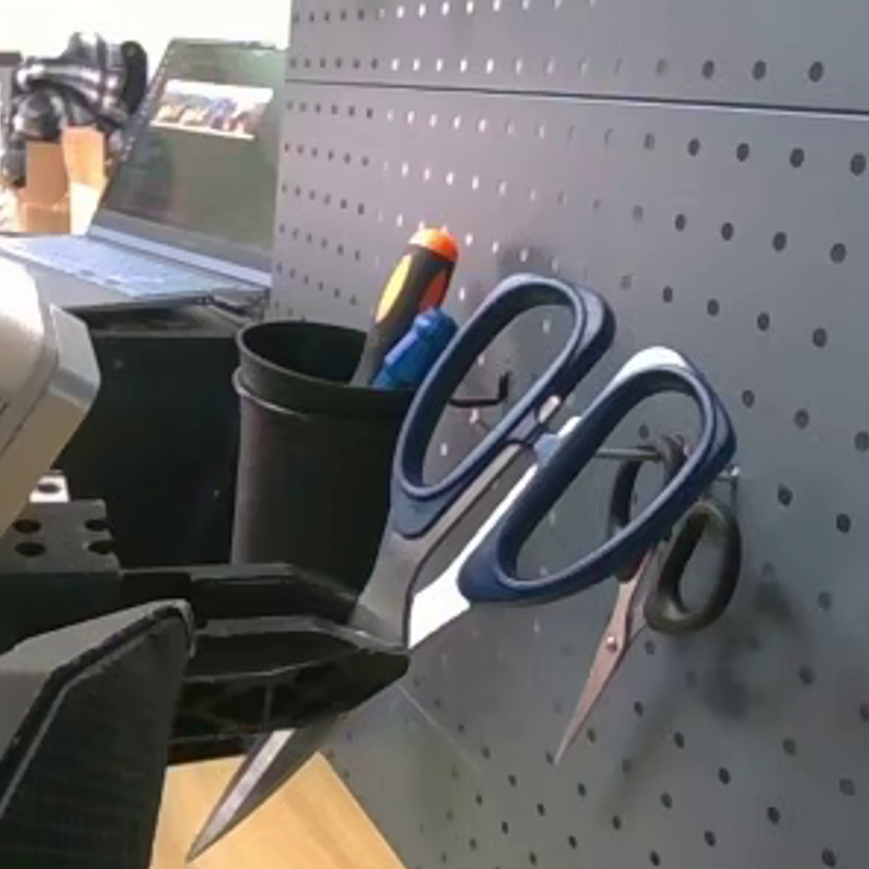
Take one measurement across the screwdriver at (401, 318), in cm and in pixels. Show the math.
True span ~ 7.6 cm
Edges: (369, 384), (445, 232)
Span in the image = sqrt((445 - 369)**2 + (384 - 232)**2) = 170 px
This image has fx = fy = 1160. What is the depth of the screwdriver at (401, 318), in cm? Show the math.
Distance = focal length * true span / span in the image = 1160 * 7.6 / 170 = 51.9 cm
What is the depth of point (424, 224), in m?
0.558
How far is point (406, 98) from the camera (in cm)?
57.5
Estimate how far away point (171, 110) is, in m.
1.126
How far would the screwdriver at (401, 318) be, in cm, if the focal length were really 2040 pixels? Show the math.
Distance = focal length * true span / span in the image = 2040 * 7.6 / 170 = 91.2 cm
